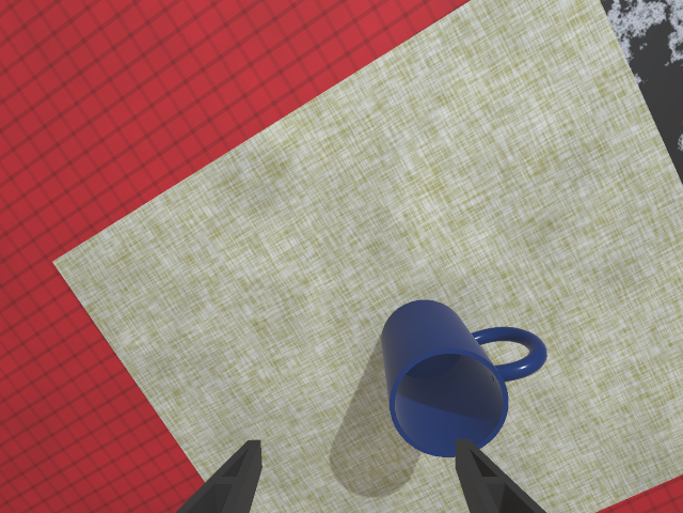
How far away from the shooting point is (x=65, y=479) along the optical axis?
1.194 feet

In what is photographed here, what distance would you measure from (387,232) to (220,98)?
154 mm

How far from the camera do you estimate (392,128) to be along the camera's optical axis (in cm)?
29.9

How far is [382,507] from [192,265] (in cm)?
25.2

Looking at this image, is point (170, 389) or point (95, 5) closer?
point (95, 5)

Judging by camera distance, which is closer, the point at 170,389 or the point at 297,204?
the point at 297,204

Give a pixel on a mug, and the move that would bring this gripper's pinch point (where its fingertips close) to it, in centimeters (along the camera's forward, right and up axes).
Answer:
(448, 381), offset (14.9, 7.3, -1.6)

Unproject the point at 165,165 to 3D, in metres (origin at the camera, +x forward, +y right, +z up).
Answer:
(0.312, -0.130, 0.067)

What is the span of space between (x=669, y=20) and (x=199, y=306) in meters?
1.185

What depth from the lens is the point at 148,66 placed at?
11.83 inches

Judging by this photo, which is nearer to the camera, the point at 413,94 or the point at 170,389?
the point at 413,94

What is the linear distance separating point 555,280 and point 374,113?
0.180 m

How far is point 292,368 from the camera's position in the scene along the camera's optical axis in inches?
13.16

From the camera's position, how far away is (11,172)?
0.318m

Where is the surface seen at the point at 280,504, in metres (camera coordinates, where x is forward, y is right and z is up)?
(0.357, -0.052, -0.209)

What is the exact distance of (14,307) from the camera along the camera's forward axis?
13.29 inches

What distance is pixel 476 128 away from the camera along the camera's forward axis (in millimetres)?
296

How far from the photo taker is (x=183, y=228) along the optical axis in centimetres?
31.8
